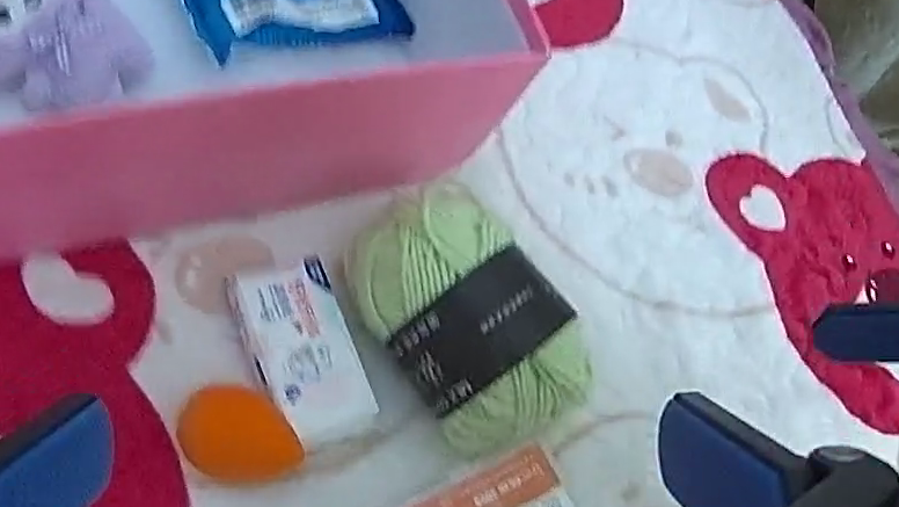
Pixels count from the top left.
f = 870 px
Query: To drag the blue snack pack away from the purple plush, should I pull it leftward in the picture? Return JSON.
Result: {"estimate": "no"}
Query: After an up-down flip of the picture, where would the green yarn ball near x=474, y=320 sit relative to the purple plush: left or right? Return JSON.
Result: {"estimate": "right"}
Query: To centre the blue snack pack in the photo, should the camera be panned right or left? Return JSON.
Result: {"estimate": "left"}
Query: A caption banner slides in from one edge of the photo. From which edge, top or bottom, must it come to cover the green yarn ball near x=474, y=320 before the blue snack pack? Return JSON.
Result: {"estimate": "bottom"}
